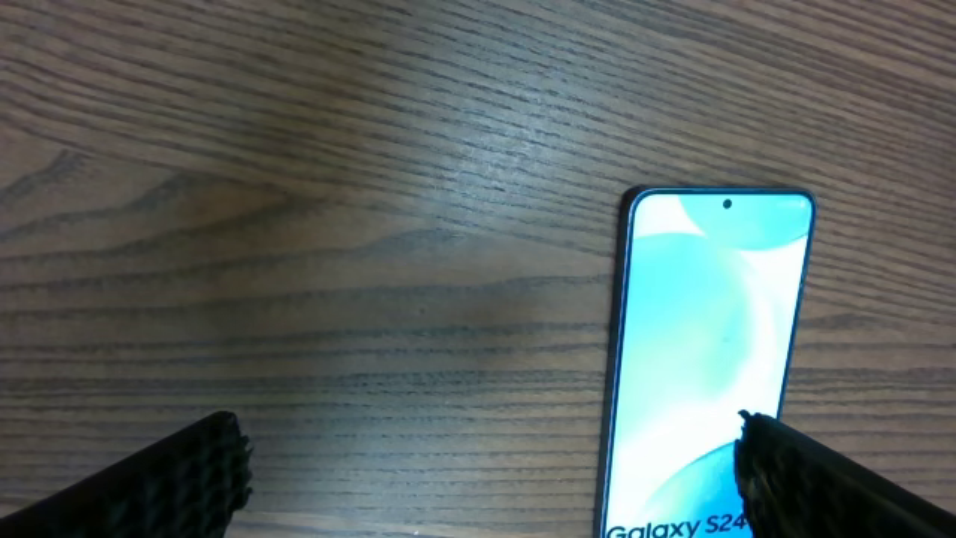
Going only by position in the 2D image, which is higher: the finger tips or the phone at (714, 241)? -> the phone at (714, 241)
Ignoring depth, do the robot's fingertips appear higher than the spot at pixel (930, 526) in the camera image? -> yes
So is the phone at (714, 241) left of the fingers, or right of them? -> right
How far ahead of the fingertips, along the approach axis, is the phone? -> about 9.1cm
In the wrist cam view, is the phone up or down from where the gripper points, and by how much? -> up: 0.5cm
